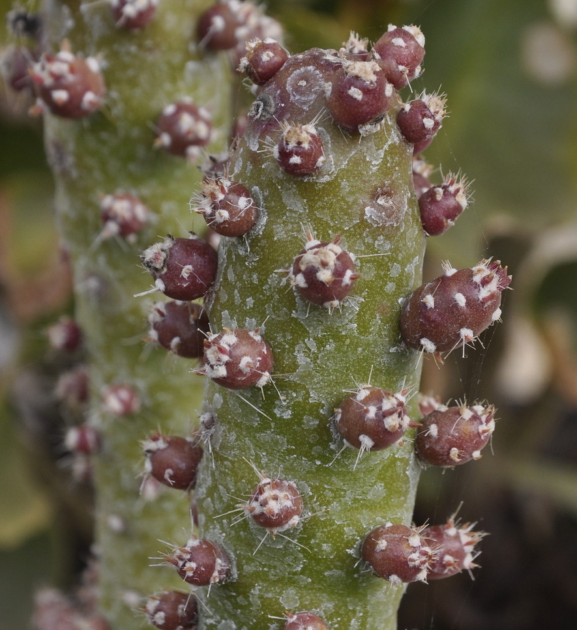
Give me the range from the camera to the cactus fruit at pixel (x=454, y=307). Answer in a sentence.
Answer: The cactus fruit at pixel (x=454, y=307) sits about 5.4 inches away.
